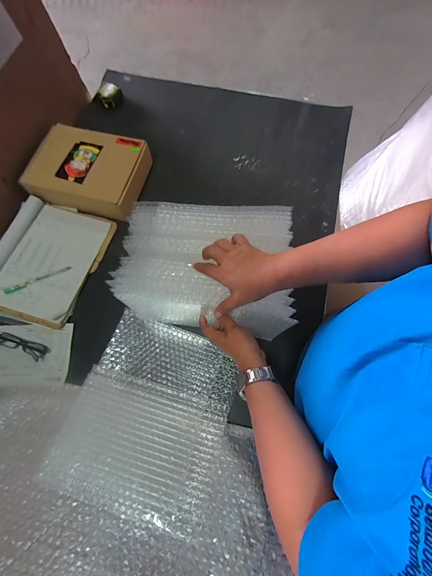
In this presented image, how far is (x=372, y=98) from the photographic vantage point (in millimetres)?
1669

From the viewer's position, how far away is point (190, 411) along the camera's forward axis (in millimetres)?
511

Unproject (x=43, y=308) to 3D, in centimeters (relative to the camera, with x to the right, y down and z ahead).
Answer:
(-39.8, 4.8, 59.2)

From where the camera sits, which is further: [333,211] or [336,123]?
[336,123]

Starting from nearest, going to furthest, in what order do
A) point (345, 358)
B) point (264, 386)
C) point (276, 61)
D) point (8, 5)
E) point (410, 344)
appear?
point (410, 344)
point (345, 358)
point (264, 386)
point (8, 5)
point (276, 61)

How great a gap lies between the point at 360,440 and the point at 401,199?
48.6cm

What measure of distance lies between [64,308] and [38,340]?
3.55 inches

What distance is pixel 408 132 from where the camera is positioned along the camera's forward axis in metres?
0.56

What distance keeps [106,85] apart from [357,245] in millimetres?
887

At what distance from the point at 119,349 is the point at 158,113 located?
70.3 cm

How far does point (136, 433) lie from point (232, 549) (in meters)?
0.24

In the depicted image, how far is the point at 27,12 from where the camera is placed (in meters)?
0.58

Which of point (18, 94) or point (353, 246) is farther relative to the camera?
point (18, 94)

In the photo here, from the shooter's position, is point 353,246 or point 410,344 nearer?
point 410,344

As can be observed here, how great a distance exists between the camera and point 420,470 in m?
0.15

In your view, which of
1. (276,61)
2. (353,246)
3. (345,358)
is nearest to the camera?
(345,358)

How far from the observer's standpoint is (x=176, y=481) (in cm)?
44.6

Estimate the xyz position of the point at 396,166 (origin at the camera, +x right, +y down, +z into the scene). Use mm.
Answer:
(384, -257, 544)

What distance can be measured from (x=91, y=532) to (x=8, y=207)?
0.71m

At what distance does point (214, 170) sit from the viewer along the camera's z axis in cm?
73.7

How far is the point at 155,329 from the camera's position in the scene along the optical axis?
58.6 centimetres

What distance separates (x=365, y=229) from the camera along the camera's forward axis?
1.040 ft

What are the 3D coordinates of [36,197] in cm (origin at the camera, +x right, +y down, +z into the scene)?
(-46.5, -23.5, 66.5)
